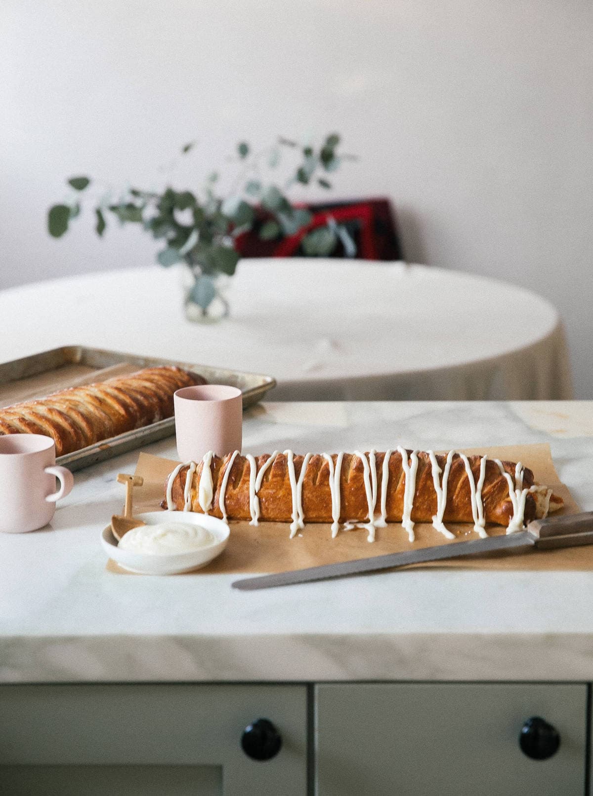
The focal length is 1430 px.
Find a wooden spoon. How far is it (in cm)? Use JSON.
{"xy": [127, 517], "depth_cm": 138.0}
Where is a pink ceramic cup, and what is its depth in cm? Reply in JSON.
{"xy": [208, 420], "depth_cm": 156.6}
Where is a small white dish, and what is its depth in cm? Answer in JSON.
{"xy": [173, 559], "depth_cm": 131.2}
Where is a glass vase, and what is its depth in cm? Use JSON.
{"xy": [205, 298], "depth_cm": 265.0}
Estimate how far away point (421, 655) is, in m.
1.233
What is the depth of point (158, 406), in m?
1.762
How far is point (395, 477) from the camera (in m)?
1.429
